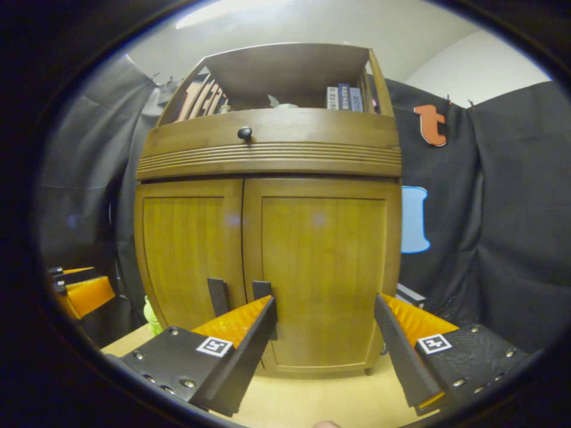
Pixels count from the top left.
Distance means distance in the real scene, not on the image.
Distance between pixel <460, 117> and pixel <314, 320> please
about 126.6 centimeters
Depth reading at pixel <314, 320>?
about 31.5 centimeters
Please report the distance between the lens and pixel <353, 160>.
about 30.0 centimeters
